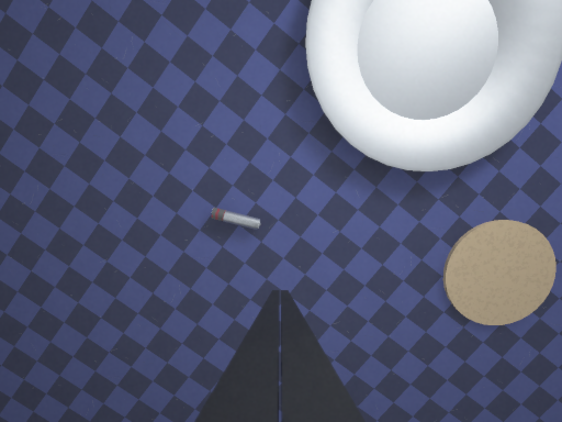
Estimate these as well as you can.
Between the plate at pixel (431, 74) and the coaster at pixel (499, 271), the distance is 19 cm.
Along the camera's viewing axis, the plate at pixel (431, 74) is 23 cm out.
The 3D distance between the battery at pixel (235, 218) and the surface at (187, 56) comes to 15 cm.
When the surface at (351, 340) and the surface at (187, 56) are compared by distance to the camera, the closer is the surface at (187, 56).
